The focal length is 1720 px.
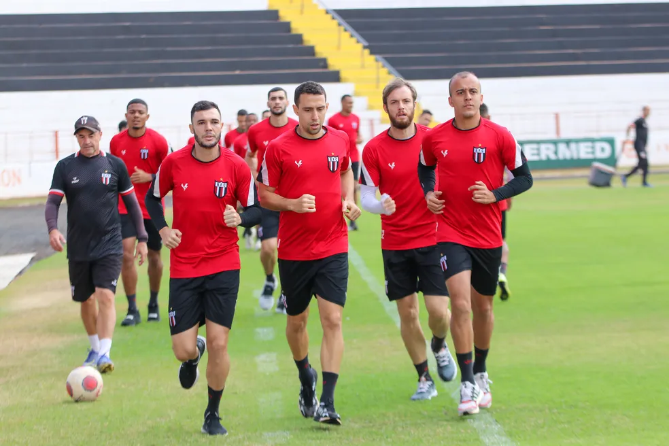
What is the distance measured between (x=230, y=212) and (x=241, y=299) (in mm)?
9479

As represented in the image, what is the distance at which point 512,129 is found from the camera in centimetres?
6119

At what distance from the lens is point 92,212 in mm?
14415

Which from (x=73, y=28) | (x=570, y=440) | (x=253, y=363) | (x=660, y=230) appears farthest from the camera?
(x=73, y=28)

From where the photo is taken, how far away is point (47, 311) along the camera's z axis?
1989cm

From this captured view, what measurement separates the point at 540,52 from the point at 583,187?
975 inches

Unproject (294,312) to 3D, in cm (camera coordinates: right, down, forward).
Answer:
(-28, 62, 1194)

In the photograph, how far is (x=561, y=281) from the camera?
2089cm

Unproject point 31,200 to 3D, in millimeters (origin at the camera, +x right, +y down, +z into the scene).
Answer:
(-8734, -657, 49576)

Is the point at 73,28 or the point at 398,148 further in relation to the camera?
the point at 73,28

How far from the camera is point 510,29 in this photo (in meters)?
72.7

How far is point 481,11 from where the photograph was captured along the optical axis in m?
75.3

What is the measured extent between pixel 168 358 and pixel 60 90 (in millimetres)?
48014

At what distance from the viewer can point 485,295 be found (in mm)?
12046

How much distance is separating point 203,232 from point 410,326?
2.00m

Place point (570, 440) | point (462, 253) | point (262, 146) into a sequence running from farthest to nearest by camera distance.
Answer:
point (262, 146), point (462, 253), point (570, 440)

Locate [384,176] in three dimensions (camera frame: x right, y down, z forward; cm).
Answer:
(37, -34, 1270)

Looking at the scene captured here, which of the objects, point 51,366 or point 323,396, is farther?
point 51,366

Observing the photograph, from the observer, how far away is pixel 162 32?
224 ft

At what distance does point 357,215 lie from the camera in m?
11.8

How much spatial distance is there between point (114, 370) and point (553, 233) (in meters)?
16.2

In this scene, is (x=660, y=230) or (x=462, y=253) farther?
(x=660, y=230)

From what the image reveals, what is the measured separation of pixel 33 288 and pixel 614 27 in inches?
2139
